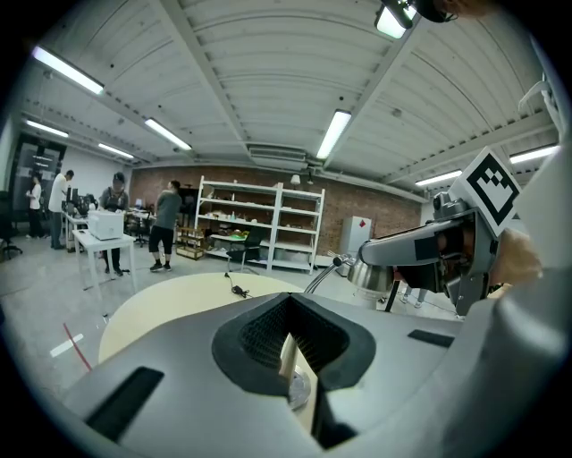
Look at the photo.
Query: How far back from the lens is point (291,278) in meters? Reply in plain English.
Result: 2.63 meters.
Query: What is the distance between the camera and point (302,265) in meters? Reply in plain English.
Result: I'd say 3.08 meters.
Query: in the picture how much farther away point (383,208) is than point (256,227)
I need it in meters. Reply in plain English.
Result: Something like 0.76 meters.
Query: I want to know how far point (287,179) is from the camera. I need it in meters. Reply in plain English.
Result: Its depth is about 3.44 meters.
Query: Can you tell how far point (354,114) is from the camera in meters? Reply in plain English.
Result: About 1.36 meters.
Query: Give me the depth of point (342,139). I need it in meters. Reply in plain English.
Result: That's 1.90 meters.
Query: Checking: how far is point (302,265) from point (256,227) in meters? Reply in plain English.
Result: Around 1.38 meters.
